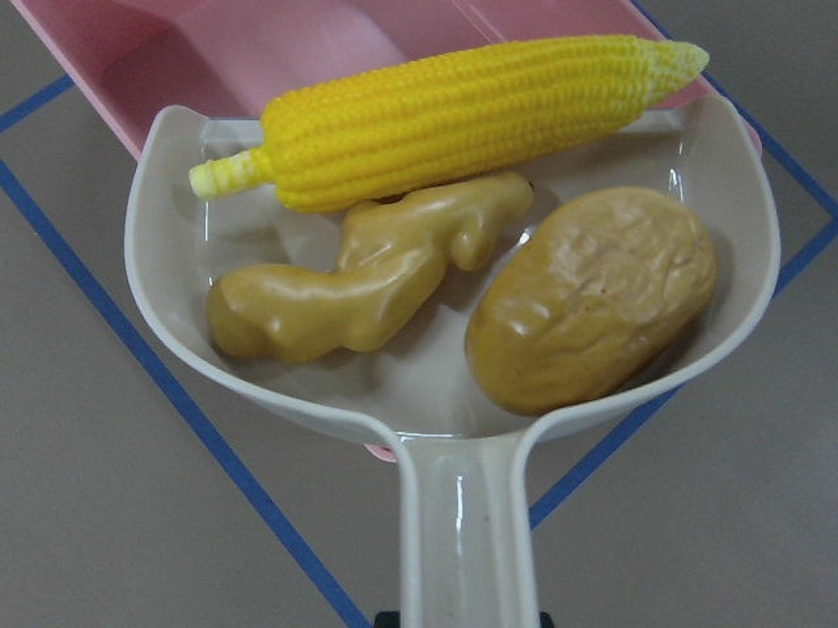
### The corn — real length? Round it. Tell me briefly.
At full length, the corn measures close to 19 centimetres.

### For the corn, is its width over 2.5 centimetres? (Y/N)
Y

